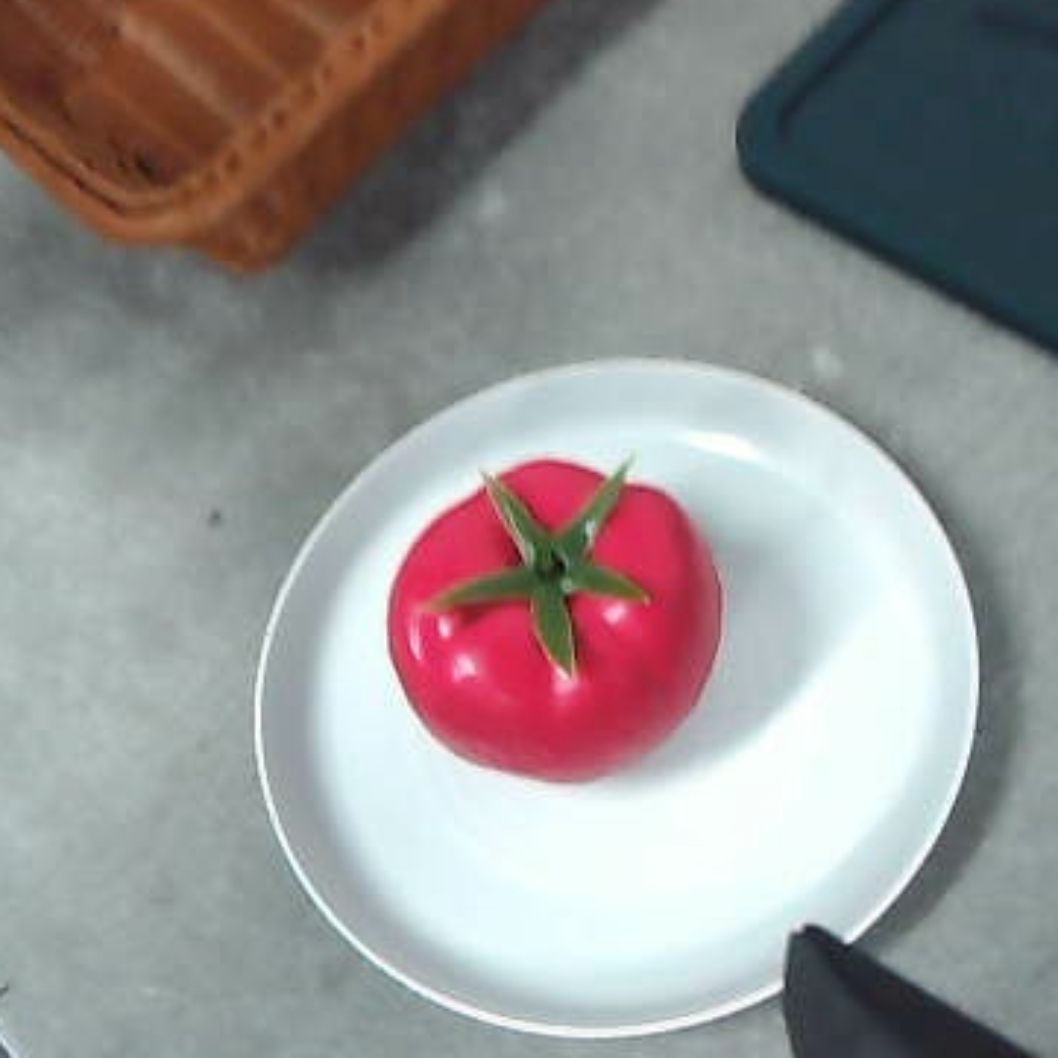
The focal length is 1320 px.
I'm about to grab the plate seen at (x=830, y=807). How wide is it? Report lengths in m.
The width across the plate seen at (x=830, y=807) works out to 0.186 metres.
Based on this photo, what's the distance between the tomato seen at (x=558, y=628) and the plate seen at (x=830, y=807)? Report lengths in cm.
The distance separating the tomato seen at (x=558, y=628) and the plate seen at (x=830, y=807) is roughly 8.7 centimetres.
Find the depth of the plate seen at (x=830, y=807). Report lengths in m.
The plate seen at (x=830, y=807) lies at roughly 0.325 metres from the camera.
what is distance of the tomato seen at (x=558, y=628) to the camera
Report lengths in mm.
Along the camera's viewing axis, the tomato seen at (x=558, y=628) is 299 millimetres out.
